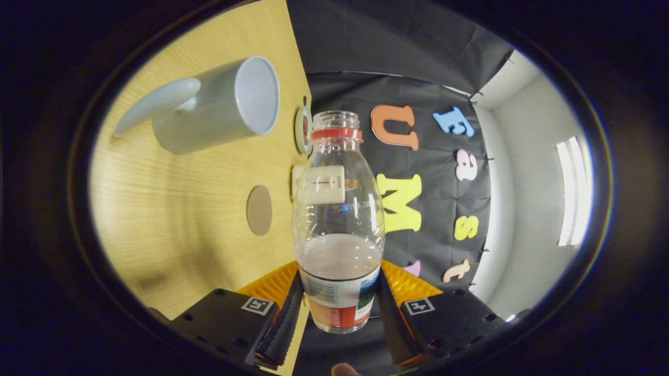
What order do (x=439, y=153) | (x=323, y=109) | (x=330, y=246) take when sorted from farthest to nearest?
1. (x=439, y=153)
2. (x=323, y=109)
3. (x=330, y=246)

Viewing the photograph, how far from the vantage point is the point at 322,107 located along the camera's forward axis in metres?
0.81

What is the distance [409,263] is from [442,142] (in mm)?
905

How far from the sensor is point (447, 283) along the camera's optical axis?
951 millimetres

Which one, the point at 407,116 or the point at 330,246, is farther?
the point at 407,116

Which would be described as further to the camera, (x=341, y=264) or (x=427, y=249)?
(x=427, y=249)

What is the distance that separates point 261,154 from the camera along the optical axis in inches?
10.84

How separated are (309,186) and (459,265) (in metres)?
1.41

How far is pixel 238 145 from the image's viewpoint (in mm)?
197

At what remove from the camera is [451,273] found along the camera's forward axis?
94.8 centimetres

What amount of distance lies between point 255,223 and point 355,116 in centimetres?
24.0

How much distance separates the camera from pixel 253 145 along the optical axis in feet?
0.80

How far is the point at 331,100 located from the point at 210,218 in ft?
3.06

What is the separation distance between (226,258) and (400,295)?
18.8 cm

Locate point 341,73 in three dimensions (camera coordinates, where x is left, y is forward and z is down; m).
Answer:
(-0.013, 0.824, -0.878)

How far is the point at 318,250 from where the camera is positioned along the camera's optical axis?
0.09 meters

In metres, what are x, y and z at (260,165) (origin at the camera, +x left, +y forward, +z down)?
(0.138, 0.274, -0.058)

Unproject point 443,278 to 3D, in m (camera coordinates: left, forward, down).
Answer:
(-0.761, 0.936, 0.706)

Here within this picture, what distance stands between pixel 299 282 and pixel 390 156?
34.43 inches

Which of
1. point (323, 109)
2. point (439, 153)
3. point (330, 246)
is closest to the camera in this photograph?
point (330, 246)

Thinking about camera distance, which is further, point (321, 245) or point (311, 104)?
point (311, 104)

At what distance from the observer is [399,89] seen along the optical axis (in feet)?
2.86

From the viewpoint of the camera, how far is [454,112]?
0.95 meters
